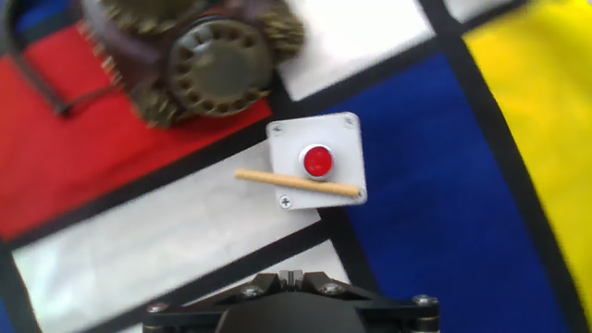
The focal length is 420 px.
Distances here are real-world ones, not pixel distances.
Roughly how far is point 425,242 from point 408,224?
1.00 inches

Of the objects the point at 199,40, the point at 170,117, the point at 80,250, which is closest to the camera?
the point at 199,40

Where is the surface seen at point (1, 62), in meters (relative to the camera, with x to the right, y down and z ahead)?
(-0.297, -0.100, 0.418)

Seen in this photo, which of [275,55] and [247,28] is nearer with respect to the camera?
[247,28]

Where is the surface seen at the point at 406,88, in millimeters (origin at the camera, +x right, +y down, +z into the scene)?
(109, -75, 424)

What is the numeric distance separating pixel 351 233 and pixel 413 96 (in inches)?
5.99

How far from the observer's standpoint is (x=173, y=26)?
1.038ft

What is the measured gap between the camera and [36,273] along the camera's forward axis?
41.5 centimetres

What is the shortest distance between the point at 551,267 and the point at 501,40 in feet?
0.772

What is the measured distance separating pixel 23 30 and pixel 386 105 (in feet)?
1.220

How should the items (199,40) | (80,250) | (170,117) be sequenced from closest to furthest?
(199,40) → (170,117) → (80,250)

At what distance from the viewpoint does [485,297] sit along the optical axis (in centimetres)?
42.1

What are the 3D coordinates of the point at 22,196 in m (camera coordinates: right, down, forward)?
(-0.274, 0.034, 0.416)

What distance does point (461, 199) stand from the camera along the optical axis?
423 mm

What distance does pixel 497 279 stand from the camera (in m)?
0.422

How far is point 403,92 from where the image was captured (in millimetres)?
424

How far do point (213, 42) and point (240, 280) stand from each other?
0.230 meters

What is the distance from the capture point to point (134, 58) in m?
0.354

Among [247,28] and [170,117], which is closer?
[247,28]

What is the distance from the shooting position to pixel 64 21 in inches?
16.54

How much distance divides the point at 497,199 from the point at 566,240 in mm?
81

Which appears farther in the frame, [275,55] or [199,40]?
[275,55]

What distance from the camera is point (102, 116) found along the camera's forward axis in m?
0.420
